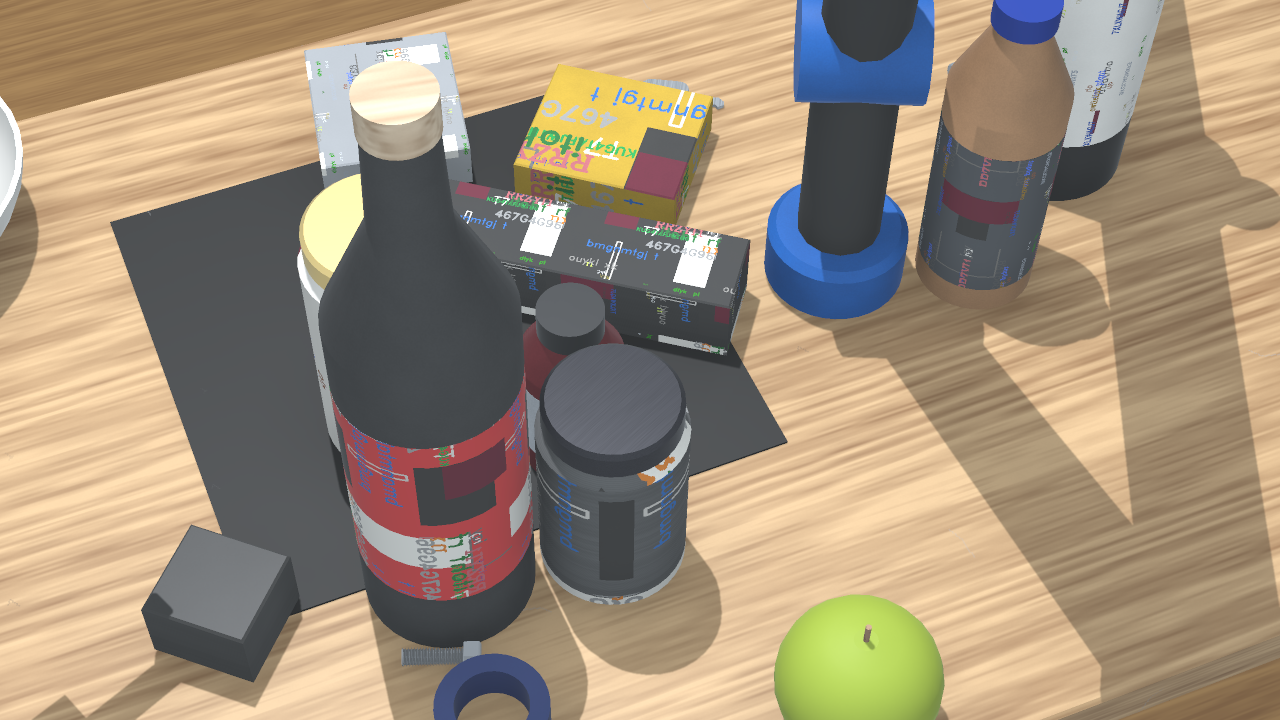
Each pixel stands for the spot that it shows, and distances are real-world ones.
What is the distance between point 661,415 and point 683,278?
0.156 m

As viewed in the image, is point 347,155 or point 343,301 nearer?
point 343,301

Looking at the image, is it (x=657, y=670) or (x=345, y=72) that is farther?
(x=345, y=72)

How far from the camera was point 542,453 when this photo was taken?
0.854 metres

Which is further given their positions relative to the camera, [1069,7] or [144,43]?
[144,43]

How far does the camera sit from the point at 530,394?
91.7 centimetres

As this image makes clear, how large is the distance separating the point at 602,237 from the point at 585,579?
18.4cm

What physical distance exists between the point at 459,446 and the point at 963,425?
0.293 metres

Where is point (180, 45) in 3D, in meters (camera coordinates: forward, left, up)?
(2.377, 0.524, 0.358)

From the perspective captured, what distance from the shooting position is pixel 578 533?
0.873 meters

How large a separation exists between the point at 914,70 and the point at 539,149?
9.07 inches

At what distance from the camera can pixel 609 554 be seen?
88.0 centimetres

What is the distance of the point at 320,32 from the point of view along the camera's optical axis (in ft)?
7.848

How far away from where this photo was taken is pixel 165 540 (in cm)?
93.9

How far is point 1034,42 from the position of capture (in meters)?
0.903

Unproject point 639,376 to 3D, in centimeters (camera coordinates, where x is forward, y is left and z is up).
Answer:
(85.4, 0.0, -0.7)

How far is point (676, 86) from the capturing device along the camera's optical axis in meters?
1.114
